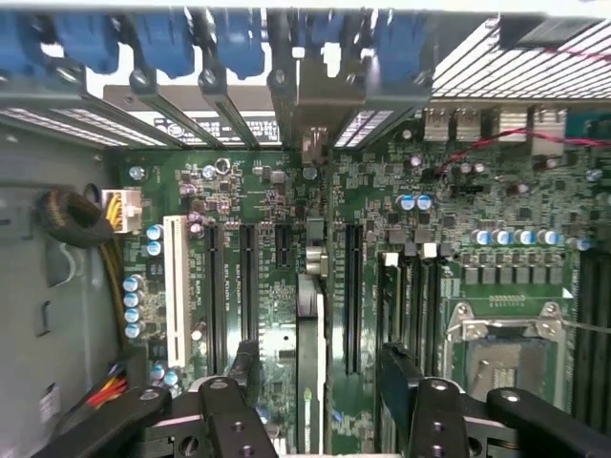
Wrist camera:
What distance is the point at (101, 214) from the camera at, in mm? 185
Find the motherboard. Give the pixel, then the depth in mm. If something is missing from the image, reply unknown. (278, 219), 222 mm
